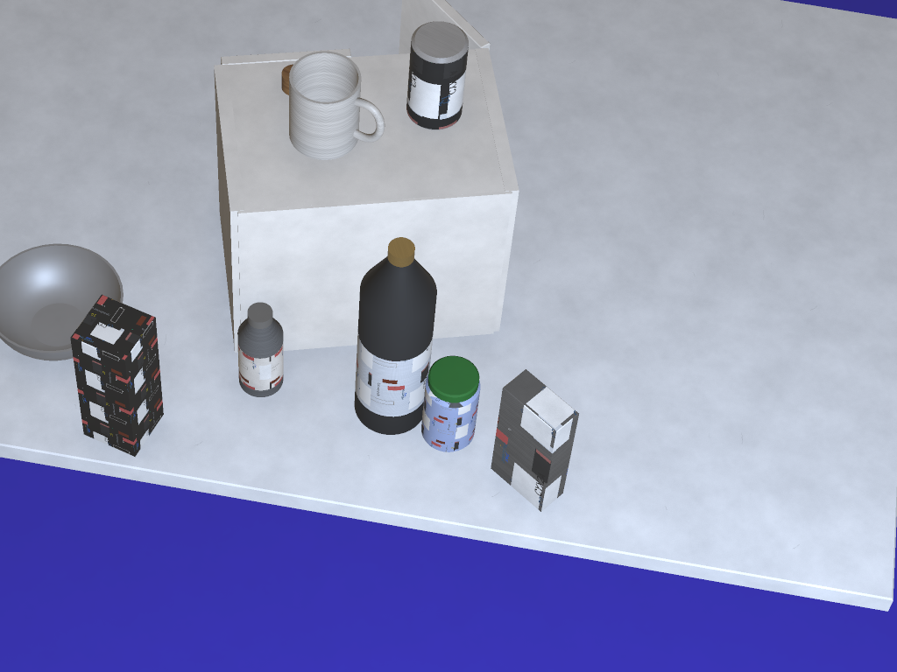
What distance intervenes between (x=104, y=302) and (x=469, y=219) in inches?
17.00

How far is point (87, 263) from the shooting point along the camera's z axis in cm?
263.3

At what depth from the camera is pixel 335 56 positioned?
95.23 inches

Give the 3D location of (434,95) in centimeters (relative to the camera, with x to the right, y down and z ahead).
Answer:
(-1.7, -27.8, 243.3)

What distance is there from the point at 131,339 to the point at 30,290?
315 millimetres

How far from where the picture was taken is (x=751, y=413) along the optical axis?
2.61m

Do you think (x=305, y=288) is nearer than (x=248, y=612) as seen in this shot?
Yes

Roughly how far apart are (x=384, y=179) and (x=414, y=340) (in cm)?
19.1

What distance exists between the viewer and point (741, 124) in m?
2.90

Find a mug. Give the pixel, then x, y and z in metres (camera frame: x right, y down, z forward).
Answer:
(328, 106), at (-0.136, -0.259, 2.374)

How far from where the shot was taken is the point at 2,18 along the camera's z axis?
2925mm

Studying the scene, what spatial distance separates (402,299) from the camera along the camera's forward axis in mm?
2361

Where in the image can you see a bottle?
[260, 352]

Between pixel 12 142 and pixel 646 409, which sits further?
pixel 12 142

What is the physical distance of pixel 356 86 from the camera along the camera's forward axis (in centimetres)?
238.9

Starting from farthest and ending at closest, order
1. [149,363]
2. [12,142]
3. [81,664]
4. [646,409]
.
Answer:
[81,664] → [12,142] → [646,409] → [149,363]

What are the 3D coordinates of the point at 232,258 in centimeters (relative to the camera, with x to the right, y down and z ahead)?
(-25.3, -9.1, 246.4)

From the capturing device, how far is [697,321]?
8.829 feet

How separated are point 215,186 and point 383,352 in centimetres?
47.0
